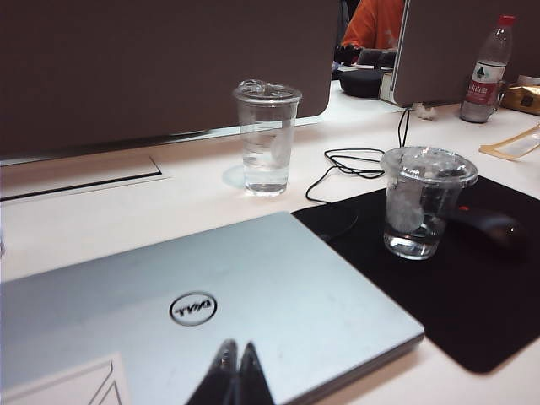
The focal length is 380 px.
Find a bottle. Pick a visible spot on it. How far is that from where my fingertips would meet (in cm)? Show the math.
Where the fingertips would meet: at (239, 357), depth ≈ 9.5 cm
Bottle: at (478, 105), depth ≈ 91.3 cm
Forward = object depth - fingertip depth = 91.3 - 9.5 = 81.8 cm
Right of the fingertips ≈ 48.7 cm
Down from the fingertips ≈ -27.1 cm
Distance = √(forward² + right² + down²) = √(81.8² + 48.7² + (-27.1)²) = 99.0 cm
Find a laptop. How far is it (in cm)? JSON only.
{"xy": [128, 326], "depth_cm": 31.4}
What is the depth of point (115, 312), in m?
0.327
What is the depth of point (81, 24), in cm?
57.1
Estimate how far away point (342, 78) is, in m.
1.151
